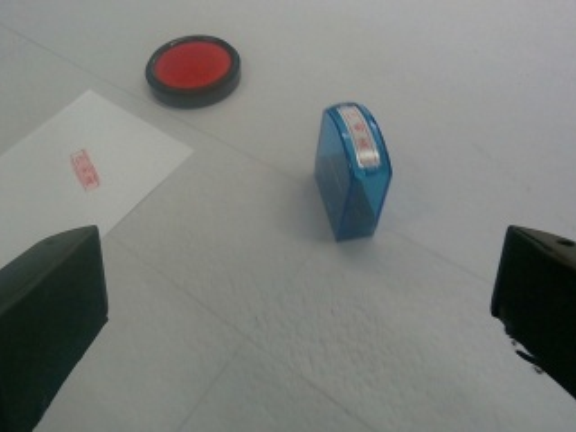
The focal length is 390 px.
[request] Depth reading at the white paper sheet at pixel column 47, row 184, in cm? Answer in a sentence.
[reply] The white paper sheet at pixel column 47, row 184 sits 23 cm from the camera.
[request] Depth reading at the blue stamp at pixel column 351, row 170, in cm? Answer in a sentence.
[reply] The blue stamp at pixel column 351, row 170 sits 17 cm from the camera.
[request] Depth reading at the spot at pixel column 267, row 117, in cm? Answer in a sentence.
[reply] The spot at pixel column 267, row 117 sits 27 cm from the camera.
